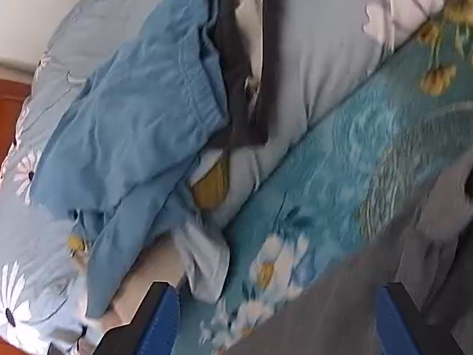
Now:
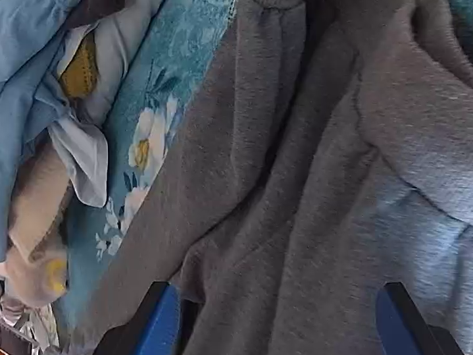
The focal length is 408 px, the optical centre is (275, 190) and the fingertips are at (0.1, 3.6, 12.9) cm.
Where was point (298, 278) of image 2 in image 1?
out of view
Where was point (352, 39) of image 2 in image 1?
out of view
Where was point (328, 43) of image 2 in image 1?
[465, 262]
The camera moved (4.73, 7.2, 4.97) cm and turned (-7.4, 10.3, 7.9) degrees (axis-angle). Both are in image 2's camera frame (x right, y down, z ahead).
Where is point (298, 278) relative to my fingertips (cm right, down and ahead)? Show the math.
Same point in image 1: out of view, so can't triangulate
Estimated depth ≈ 18.1 cm
Right of the camera = (x - centre x) * depth / focal length = (298 - 275) * 18.1 / 408 = 1.0 cm
Down from the camera = (y - centre y) * depth / focal length = (278 - 190) * 18.1 / 408 = 3.9 cm
Offset = (right, down, depth) - fingertips = (1.0, 3.9, 18.1) - (0.1, 3.6, 12.9) = (0.9, 0.3, 5.2) cm
Between the fingers? no
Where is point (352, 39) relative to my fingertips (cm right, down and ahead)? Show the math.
Same point in image 1: out of view, so can't triangulate
Estimated depth ≈ 18.5 cm
Right of the camera ≈ 3.7 cm
Down from the camera ≈ -7.3 cm
Offset = (right, down, depth) - fingertips = (3.7, -7.3, 18.5) - (0.1, 3.6, 12.9) = (3.6, -10.9, 5.6) cm
Between the fingers? no
